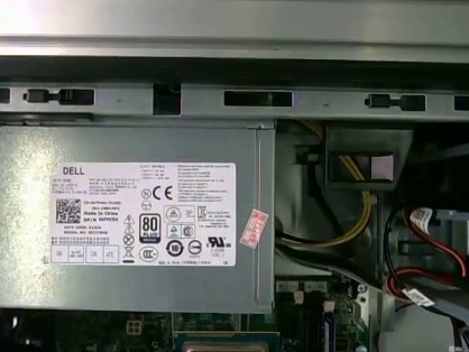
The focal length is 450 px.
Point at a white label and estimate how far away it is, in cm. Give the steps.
Position in the image: (118, 213)
Edge pixels: (51, 214), (235, 214)
Apparent size = 235 - 51 = 184 px
Actual size: about 7.7 cm
Distance = focal length * actual size / apparent size = 450 * 7.7 / 184 = 18.8 cm
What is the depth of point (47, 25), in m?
0.347
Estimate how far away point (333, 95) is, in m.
0.176
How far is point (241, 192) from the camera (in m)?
0.185
